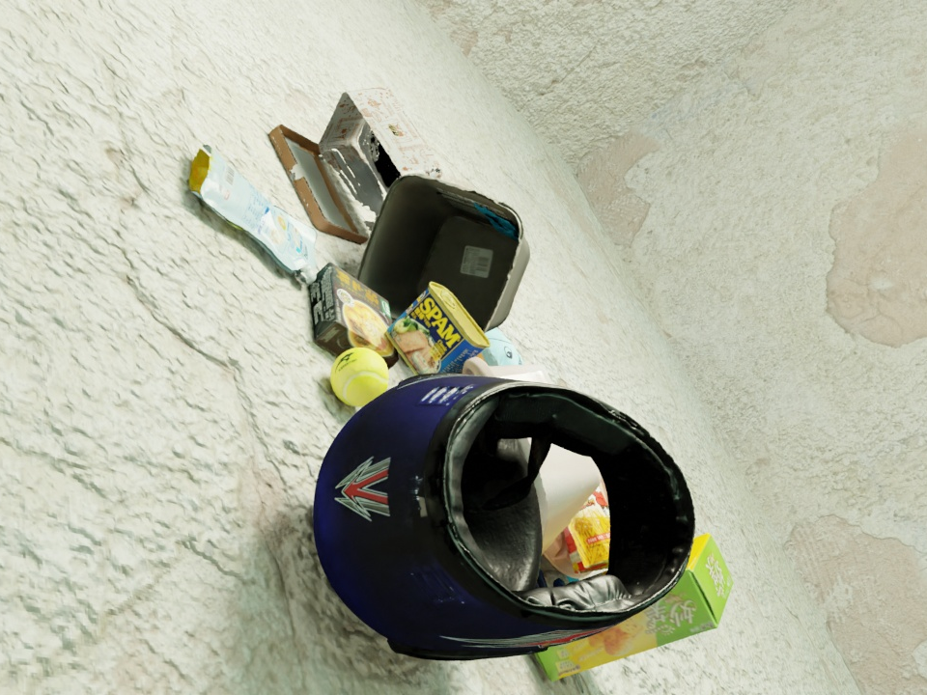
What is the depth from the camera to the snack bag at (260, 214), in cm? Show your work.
Edge pixels: (190, 164), (317, 270)
Real span across the line of sight ≈ 19.5 cm
Apparent span = √((317 − 190)² + (270 − 164)²) = 165 px
Focal length ≈ 890 px
Distance = focal length × real span ÷ apparent span = 890 × 19.5 ÷ 165 = 105.2 cm
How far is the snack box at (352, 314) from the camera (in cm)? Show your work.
Edge pixels: (333, 264), (334, 354)
Real span across the line of sight ≈ 11.1 cm
Apparent span = √((334 − 333)² + (354 − 264)²) = 90 px
Distance = focal length × real span ÷ apparent span = 890 × 11.1 ÷ 90 = 109.8 cm
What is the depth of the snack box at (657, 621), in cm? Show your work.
Edge pixels: (547, 678), (720, 551)
Real span across the line of sight ≈ 24.8 cm
Apparent span = √((720 − 547)² + (678 − 551)²) = 215 px
Distance = focal length × real span ÷ apparent span = 890 × 24.8 ÷ 215 = 102.7 cm
